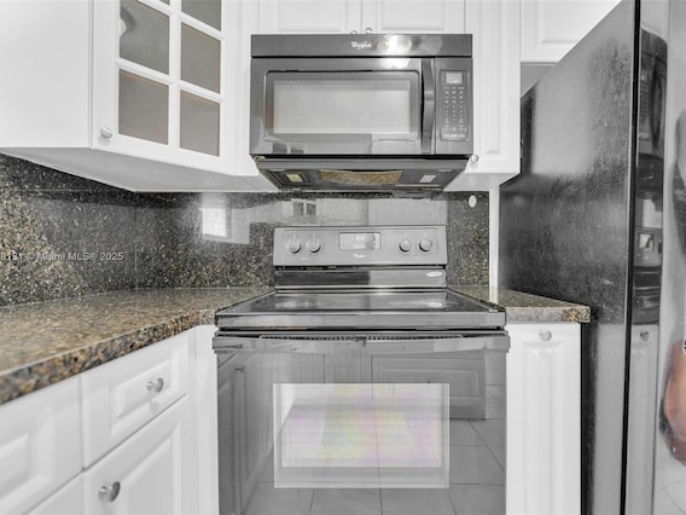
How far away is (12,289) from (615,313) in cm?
165

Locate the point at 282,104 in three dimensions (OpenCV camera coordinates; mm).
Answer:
(-199, -502, 1300)

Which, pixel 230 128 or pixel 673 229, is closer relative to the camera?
pixel 673 229

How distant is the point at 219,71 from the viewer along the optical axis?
4.40 feet

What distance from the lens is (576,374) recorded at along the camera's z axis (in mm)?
1097

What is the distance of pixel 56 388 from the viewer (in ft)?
2.07

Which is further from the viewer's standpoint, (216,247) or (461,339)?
(216,247)

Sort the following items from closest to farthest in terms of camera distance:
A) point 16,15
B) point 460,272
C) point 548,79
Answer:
point 16,15 < point 548,79 < point 460,272

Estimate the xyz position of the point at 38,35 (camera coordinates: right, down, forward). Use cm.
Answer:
(-77, -56, 101)

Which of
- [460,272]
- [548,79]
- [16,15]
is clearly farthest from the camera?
[460,272]

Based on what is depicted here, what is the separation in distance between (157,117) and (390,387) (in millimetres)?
1022

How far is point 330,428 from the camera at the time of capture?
1051 mm

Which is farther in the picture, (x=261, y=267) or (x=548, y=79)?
(x=261, y=267)

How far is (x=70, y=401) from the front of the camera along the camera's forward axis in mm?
663

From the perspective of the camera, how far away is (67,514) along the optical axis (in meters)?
0.65

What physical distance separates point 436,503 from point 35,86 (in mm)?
1489

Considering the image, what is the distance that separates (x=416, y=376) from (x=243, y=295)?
0.75m

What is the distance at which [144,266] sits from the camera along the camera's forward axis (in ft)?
5.66

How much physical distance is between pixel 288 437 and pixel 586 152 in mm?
1149

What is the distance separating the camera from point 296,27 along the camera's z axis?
1.37m

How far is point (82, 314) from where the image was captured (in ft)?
3.34

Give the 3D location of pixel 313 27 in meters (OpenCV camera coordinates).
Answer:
(-0.10, -0.80, 1.37)

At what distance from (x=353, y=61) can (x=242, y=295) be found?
2.99ft
